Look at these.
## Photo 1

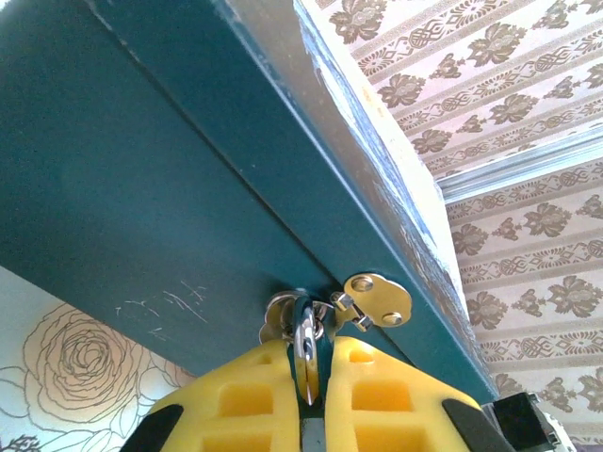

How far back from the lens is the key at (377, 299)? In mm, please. ~90 millimeters
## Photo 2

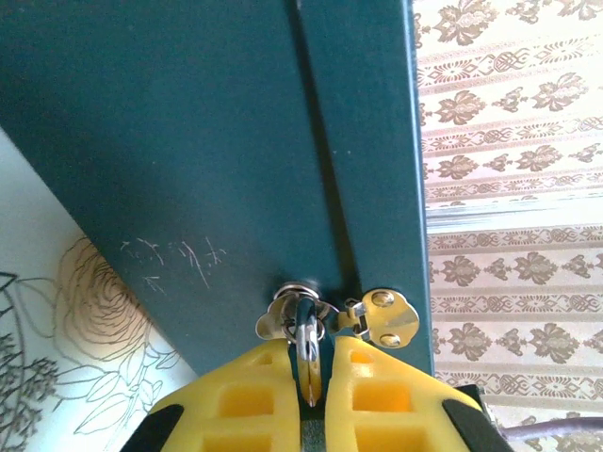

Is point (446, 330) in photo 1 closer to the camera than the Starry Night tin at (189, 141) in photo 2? no
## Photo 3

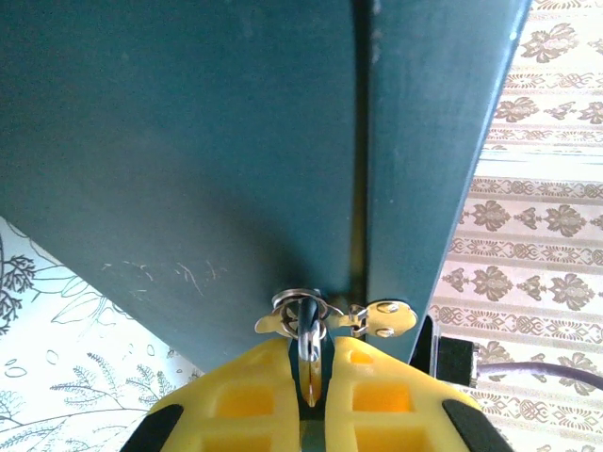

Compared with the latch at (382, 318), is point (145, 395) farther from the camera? yes
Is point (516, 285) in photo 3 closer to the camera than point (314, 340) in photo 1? no
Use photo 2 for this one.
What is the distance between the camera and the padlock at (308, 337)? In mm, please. ~78 millimeters
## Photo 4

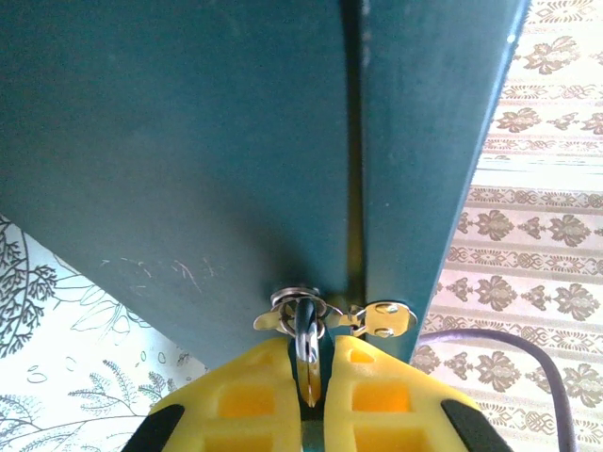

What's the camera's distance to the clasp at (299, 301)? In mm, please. ~83 millimeters
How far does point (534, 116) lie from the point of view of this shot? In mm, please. ~634 millimeters
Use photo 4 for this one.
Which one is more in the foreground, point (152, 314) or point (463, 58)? point (463, 58)
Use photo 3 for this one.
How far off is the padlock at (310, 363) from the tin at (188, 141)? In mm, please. ~50 millimeters
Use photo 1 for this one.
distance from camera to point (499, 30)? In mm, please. ~479 millimeters
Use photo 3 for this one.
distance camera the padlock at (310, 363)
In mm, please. ~77 millimeters
